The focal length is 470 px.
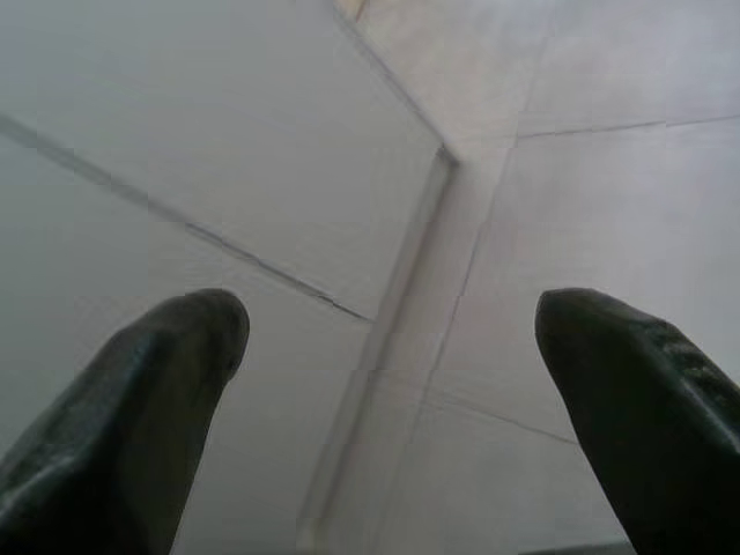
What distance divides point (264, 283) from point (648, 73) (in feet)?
2.736

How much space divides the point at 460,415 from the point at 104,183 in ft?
2.272

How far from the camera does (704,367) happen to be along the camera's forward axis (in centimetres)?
6.6

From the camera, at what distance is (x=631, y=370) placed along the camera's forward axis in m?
0.072

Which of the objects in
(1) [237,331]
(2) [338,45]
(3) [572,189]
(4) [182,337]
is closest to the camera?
(4) [182,337]

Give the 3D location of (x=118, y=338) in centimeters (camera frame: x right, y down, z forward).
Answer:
(-3.8, 1.0, 7.1)

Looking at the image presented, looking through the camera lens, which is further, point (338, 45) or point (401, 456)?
point (401, 456)

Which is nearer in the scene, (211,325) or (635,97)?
(211,325)

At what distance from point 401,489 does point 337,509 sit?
14.1 cm

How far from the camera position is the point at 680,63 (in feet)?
2.863

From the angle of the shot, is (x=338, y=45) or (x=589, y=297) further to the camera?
(x=338, y=45)

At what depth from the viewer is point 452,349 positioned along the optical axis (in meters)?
0.944

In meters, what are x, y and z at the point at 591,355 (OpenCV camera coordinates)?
(0.039, 0.015, 0.083)

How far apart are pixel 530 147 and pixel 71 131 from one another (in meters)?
0.849

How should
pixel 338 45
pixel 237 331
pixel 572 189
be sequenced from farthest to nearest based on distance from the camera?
pixel 572 189, pixel 338 45, pixel 237 331

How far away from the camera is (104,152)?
0.533m

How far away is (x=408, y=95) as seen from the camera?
859mm

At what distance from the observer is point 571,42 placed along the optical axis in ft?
3.458

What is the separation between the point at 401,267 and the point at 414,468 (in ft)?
1.261

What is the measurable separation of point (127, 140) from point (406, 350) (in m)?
0.645

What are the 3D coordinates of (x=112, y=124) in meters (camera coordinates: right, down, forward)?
(-0.297, -0.170, 0.534)

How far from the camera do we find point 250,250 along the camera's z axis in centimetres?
68.4

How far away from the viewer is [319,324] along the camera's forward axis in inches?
31.60
